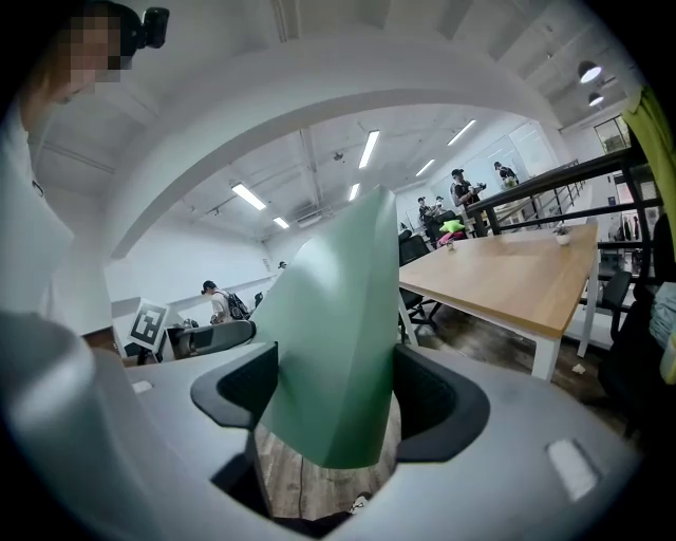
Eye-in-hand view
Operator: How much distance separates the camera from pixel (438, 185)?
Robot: 5.54 m
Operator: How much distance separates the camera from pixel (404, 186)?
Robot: 5.92 m
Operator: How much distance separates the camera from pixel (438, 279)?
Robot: 0.72 m
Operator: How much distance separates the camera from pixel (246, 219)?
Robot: 4.31 m
